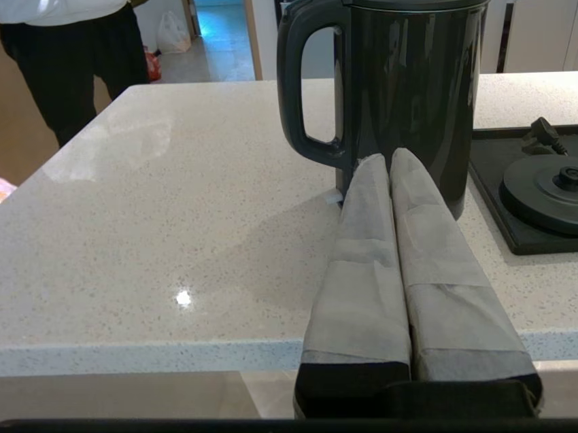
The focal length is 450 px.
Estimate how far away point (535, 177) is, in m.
0.505
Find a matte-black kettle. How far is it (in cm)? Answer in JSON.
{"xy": [405, 20], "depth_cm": 33.8}
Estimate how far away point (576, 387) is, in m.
1.245
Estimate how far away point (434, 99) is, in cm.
37.6
